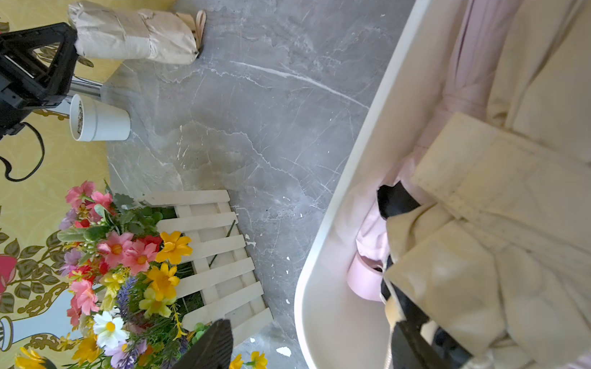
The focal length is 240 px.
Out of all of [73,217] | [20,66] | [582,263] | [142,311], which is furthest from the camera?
[20,66]

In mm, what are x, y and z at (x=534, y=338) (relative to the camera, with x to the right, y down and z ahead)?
(81, 49, 76)

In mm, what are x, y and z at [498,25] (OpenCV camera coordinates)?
(87, -63, 102)

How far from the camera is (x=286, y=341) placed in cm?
33.0

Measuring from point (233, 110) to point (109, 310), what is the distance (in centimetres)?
28.0

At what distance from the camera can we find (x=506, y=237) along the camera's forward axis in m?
0.080

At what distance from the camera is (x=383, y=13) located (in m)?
0.251

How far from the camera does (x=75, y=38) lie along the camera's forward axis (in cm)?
34.1

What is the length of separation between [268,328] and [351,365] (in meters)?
0.235

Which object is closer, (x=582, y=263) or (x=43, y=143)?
(x=582, y=263)

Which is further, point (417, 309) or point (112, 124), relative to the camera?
point (112, 124)

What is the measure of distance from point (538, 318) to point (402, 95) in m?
0.097

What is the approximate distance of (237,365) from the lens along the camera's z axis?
0.270 meters

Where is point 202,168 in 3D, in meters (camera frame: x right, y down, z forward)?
(-0.164, -0.025, 0.443)

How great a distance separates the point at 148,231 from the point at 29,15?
52.9cm

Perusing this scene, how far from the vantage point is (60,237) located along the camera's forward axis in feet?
0.827

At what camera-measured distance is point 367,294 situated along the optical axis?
159 millimetres

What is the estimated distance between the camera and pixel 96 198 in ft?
0.931

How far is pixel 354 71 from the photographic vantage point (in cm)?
27.0

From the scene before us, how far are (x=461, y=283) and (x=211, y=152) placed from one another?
40.3 cm

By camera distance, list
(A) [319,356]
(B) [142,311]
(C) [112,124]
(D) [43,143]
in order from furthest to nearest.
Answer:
(D) [43,143], (C) [112,124], (B) [142,311], (A) [319,356]

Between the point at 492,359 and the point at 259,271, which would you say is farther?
the point at 259,271

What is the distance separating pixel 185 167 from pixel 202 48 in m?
0.198
